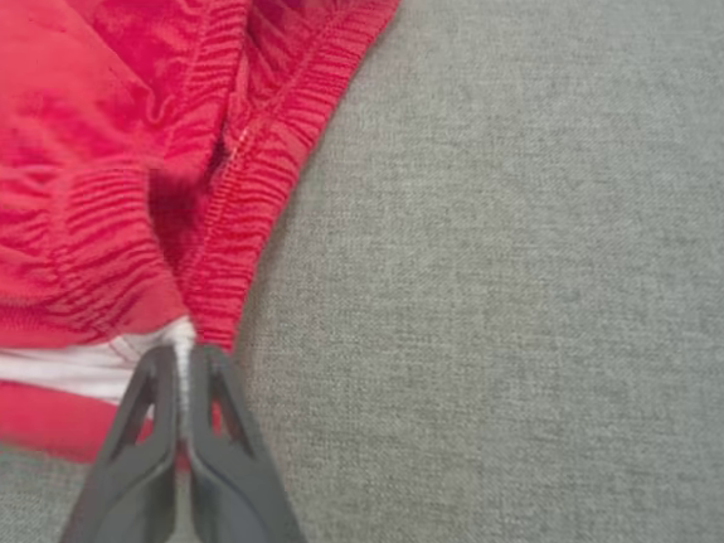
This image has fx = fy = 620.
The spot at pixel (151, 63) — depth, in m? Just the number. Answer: 0.186
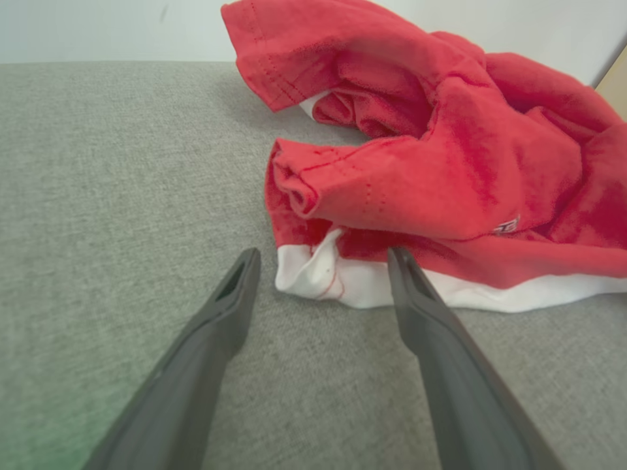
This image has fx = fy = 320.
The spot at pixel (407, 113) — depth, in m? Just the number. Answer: 0.169
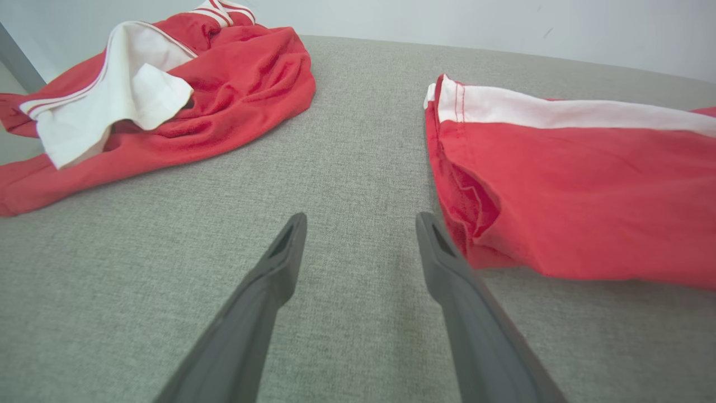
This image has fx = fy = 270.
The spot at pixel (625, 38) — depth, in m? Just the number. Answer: 0.500
